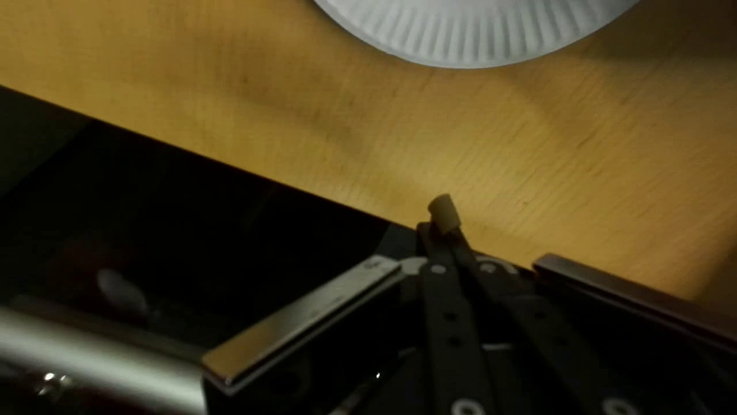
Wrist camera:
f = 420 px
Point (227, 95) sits 13 inches from the camera.
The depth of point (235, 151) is 15 inches.
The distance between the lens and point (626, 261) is 15 inches.
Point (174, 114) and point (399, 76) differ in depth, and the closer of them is point (399, 76).
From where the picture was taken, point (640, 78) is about 10 inches away.
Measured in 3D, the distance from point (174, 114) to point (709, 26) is 15 inches.
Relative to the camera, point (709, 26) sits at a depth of 9 inches.
